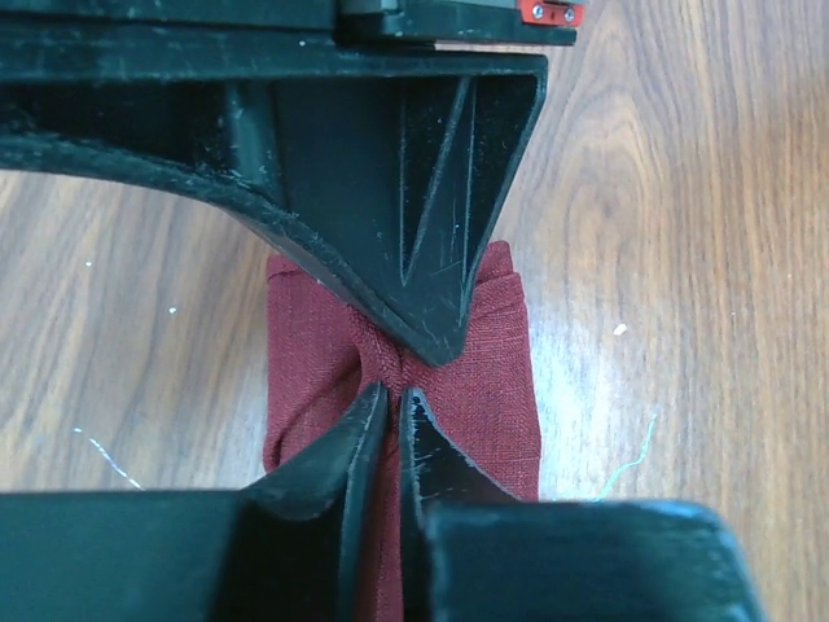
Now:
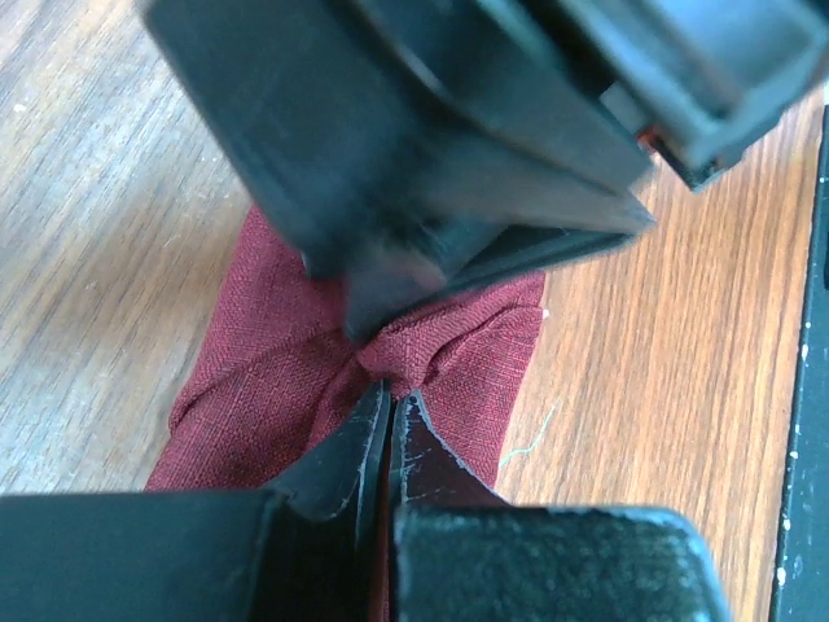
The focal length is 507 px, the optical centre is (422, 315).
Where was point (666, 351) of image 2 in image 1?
[775, 324]
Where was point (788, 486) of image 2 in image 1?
out of view
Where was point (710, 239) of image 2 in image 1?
[803, 186]
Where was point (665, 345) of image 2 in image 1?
[772, 318]
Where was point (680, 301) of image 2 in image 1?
[780, 266]
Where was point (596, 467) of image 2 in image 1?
[719, 462]
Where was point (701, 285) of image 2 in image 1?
[803, 240]
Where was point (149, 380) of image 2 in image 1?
hidden
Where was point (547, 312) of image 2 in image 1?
[623, 326]
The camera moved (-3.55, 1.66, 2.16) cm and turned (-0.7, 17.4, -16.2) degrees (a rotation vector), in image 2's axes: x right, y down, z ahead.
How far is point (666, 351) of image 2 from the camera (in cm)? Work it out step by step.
In image 1: (775, 324)
Lens distortion: small
Corrected for the turn = (775, 324) rotated by (0.7, -17.4, 16.2) degrees = (570, 382)
Shift in x = 570 - 666 = -96 px
Pixels from centre = 570 - 422 = 148 px
Depth = (focal length · move right - pixels from centre · move ahead) / shift = (507 · (-3.55) - 148 · 2.16) / (-96) = (-1799.85 - 319.68) / (-96) = -2119.53 / (-96) = 22.1 cm
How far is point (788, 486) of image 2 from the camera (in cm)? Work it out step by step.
In image 1: out of view, so can't triangulate
Depth ≈ 24.6 cm
